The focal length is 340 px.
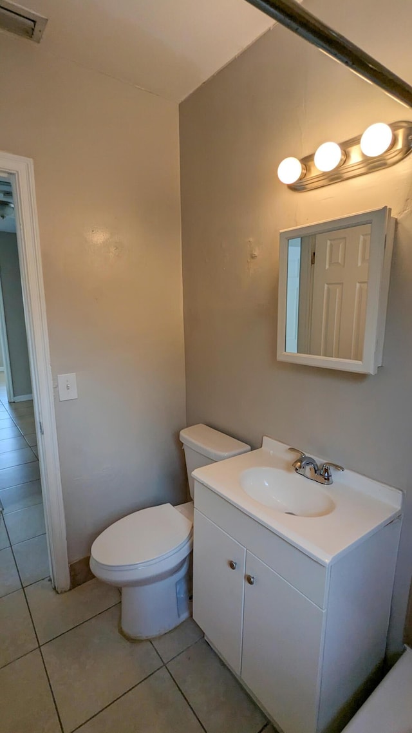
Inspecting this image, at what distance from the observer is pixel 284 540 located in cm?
101

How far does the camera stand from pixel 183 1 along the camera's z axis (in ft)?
3.99

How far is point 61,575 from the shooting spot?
178 centimetres

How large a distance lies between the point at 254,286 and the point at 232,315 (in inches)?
8.1

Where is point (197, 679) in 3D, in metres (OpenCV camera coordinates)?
(-0.03, 1.26, 1.37)

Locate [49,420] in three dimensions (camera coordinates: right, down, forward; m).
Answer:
(-0.75, 0.26, 1.64)

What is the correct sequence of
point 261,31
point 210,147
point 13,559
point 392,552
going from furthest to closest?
point 13,559, point 210,147, point 261,31, point 392,552

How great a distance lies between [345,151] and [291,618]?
57.8 inches

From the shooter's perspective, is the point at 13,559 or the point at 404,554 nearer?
the point at 404,554

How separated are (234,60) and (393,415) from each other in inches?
63.4

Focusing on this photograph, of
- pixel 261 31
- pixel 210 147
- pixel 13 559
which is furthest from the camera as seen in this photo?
pixel 13 559

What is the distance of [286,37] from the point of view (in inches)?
50.3

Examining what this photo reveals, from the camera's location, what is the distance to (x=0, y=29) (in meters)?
1.33

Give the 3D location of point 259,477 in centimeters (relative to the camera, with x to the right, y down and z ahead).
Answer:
(22, 46, 142)

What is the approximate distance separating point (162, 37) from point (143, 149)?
465mm

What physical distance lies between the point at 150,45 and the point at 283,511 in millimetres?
1982

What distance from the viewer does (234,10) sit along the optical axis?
4.09 feet

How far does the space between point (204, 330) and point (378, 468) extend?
109 cm

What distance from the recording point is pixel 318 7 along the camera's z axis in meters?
1.14

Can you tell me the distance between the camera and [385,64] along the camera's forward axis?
1020 mm

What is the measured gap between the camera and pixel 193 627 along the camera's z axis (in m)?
1.62

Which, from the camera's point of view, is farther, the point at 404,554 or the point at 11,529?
the point at 11,529

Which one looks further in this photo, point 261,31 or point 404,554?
point 261,31
